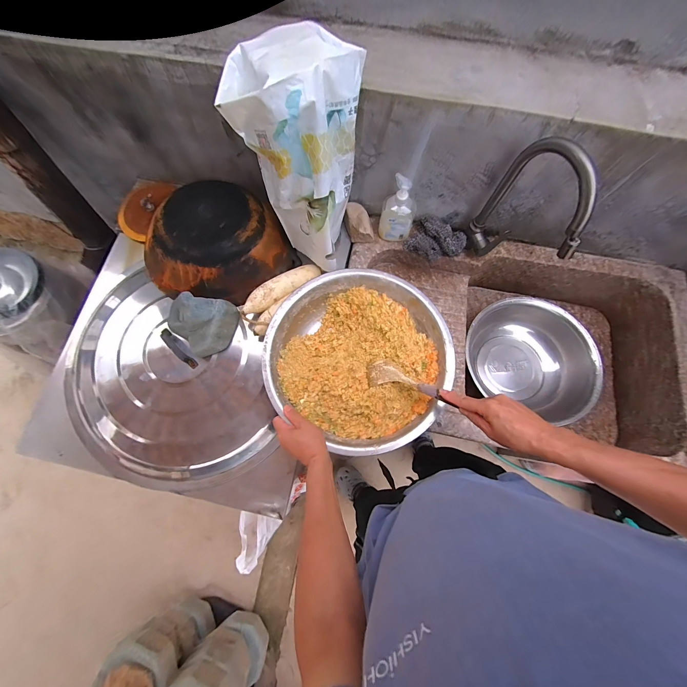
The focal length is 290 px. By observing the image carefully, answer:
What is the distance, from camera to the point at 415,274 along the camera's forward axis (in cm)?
82.0

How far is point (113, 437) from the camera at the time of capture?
65.9 cm

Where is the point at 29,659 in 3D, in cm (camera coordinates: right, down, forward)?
(-106.0, 106.9, 98.2)

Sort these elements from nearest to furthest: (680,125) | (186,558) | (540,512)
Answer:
1. (540,512)
2. (680,125)
3. (186,558)

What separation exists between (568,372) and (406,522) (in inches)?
27.83

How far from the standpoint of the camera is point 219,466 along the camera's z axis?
0.643m

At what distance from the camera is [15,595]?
3.390ft

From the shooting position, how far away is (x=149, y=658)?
782 millimetres

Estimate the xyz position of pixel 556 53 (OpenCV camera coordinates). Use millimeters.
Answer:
(370, -505, 505)

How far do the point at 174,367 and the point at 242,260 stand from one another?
11.06 inches

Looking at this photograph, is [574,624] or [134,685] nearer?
[574,624]

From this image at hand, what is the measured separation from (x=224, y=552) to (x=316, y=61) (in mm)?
1453

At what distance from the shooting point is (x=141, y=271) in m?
0.769

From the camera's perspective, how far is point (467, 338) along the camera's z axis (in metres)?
0.772

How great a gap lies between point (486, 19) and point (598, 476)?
717 millimetres

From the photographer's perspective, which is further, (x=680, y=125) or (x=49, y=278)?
(x=49, y=278)

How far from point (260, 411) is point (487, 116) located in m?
0.726

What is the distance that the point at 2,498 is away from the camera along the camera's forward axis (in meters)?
1.123

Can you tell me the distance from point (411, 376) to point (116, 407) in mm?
640

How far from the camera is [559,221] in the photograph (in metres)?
0.675

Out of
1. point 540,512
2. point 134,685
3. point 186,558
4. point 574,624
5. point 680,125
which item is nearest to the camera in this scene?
point 574,624

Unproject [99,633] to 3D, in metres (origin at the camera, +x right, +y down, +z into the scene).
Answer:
(-0.890, 1.056, 1.057)

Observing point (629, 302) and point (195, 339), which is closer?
point (195, 339)
